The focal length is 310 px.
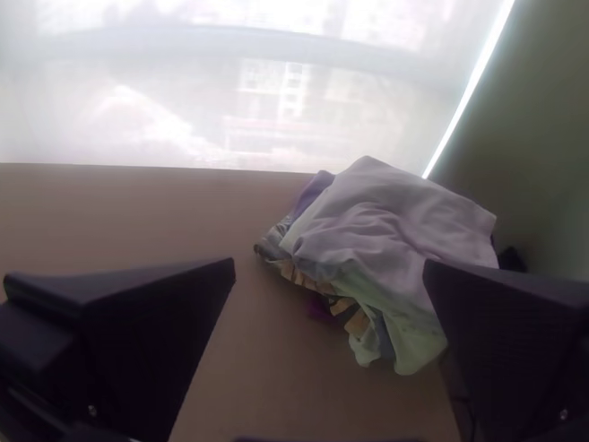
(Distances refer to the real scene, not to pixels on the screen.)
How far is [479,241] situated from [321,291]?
22.3 centimetres

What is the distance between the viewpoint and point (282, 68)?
2.183ft

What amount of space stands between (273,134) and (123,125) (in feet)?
1.443

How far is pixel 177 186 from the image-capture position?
1.769 ft

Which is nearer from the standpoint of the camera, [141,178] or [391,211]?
[391,211]

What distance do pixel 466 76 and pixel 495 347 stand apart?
0.826m

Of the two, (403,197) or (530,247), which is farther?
(530,247)

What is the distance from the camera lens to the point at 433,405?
34.6 centimetres

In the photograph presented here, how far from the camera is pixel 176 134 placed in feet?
2.582

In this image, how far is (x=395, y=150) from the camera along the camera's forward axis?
0.851 m

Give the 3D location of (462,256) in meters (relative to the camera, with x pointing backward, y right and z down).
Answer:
(-0.328, 0.198, 0.047)

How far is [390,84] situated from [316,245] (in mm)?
542

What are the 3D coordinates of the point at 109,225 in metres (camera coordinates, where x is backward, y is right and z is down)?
(-0.462, -0.319, 0.016)

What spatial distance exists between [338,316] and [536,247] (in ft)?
5.112

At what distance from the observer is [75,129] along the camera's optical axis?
72.7 cm

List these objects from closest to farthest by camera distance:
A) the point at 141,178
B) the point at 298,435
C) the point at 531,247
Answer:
the point at 298,435 → the point at 141,178 → the point at 531,247

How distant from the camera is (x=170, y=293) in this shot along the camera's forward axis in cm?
7.2

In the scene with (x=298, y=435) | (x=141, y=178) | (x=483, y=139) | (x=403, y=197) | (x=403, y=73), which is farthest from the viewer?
(x=483, y=139)

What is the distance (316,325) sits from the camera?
41.6 centimetres

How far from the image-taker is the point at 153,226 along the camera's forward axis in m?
0.479

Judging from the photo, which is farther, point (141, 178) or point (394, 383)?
point (141, 178)

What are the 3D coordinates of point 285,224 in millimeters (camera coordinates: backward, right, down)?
(-479, -14, 6)

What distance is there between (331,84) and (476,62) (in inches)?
15.65
